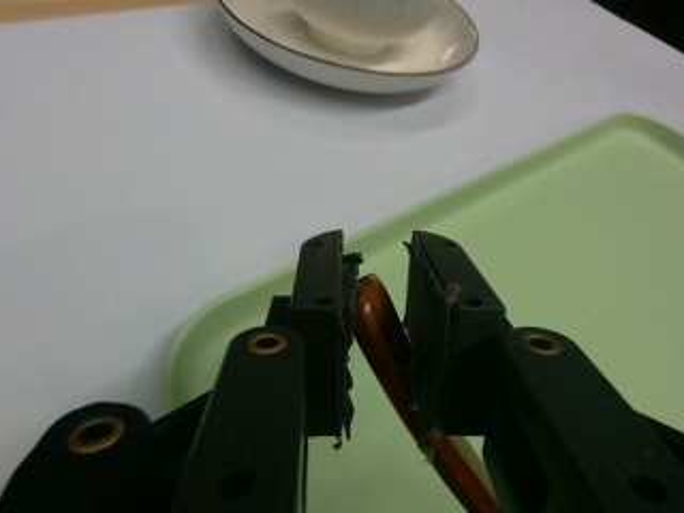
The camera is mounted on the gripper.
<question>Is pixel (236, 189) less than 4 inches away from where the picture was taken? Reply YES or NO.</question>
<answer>NO</answer>
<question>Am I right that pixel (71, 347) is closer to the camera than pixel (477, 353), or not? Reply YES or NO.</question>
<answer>NO</answer>
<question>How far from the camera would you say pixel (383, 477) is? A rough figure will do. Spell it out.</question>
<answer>six inches</answer>
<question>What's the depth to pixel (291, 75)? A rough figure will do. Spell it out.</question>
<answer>twelve inches</answer>
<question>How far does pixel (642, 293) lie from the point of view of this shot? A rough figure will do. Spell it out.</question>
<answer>nine inches</answer>
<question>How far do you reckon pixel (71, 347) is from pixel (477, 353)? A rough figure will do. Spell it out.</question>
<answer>six inches</answer>
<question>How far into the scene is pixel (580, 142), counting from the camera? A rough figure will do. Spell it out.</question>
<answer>twelve inches</answer>
